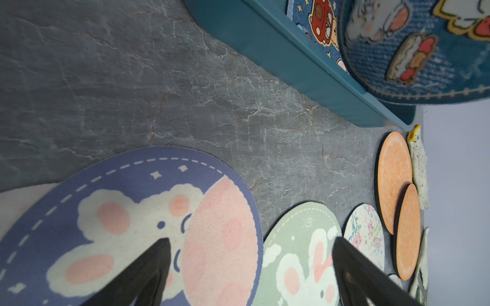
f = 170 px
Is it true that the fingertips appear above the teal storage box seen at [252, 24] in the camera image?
no
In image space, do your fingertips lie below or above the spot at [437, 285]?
above
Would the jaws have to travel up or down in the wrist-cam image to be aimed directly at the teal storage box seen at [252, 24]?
up
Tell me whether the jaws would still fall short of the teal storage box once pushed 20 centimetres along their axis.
no
